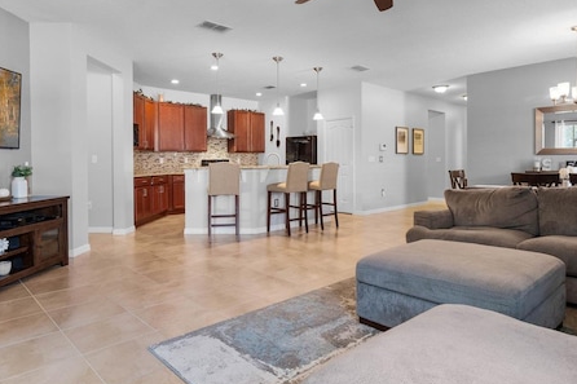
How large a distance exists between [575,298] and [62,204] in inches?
182

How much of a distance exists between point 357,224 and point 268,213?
178cm

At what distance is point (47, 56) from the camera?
4273mm

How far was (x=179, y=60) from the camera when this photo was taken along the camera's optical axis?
19.2 ft

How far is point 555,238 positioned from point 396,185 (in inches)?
226

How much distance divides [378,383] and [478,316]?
2.17 feet

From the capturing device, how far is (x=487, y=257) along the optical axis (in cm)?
236

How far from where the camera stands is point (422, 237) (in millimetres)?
3500

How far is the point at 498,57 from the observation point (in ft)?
19.3

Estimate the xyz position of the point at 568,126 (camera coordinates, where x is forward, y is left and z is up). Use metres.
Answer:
(6.01, -4.44, 1.05)

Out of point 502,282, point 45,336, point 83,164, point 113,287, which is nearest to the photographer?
point 502,282

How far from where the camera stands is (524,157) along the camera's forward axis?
6.45m

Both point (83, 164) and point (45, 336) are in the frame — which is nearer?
point (45, 336)

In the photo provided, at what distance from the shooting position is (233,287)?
329 centimetres

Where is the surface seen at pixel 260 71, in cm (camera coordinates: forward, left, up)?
(670, 49, 215)

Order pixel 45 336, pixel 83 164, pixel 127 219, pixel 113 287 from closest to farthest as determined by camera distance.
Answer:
1. pixel 45 336
2. pixel 113 287
3. pixel 83 164
4. pixel 127 219

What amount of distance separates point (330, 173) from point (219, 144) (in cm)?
389

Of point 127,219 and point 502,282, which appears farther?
point 127,219

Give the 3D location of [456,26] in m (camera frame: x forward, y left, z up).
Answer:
(4.54, -2.03, 2.01)

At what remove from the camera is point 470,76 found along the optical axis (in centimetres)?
705

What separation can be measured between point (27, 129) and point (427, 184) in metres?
9.18

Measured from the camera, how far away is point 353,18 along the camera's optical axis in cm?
430

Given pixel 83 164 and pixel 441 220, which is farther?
pixel 83 164
